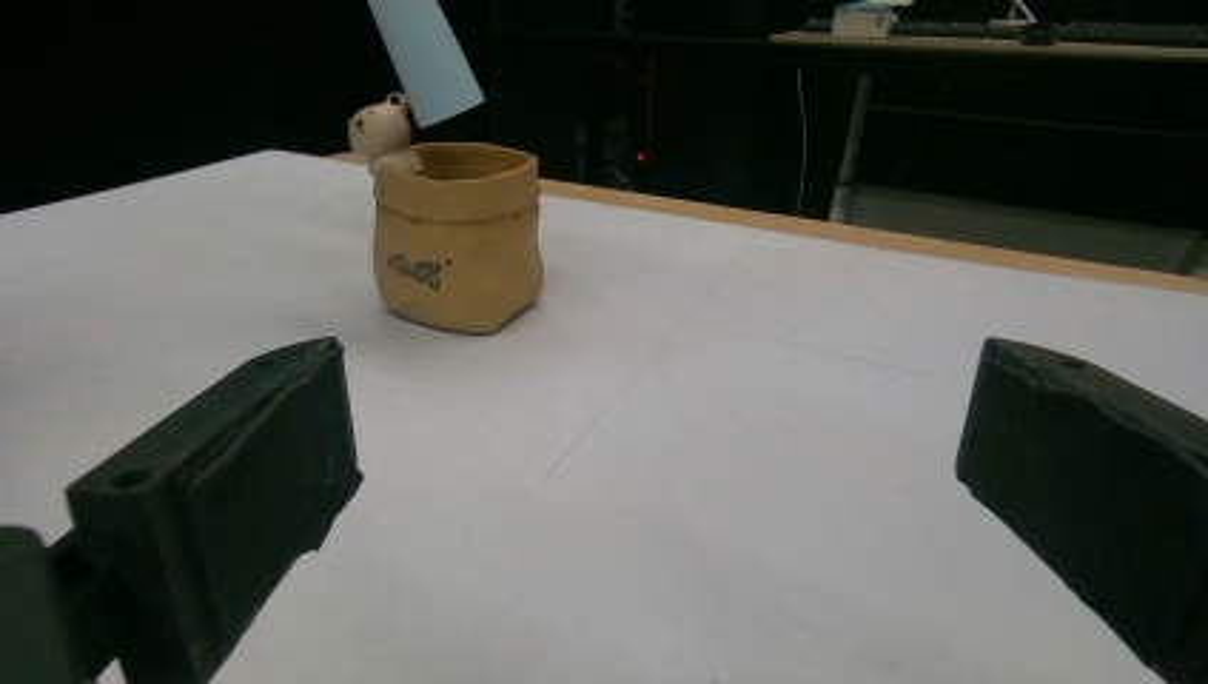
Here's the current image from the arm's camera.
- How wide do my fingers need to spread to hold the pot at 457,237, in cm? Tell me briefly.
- That'd be about 7.8 cm.
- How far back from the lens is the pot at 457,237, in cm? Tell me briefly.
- I'd estimate 27.6 cm.
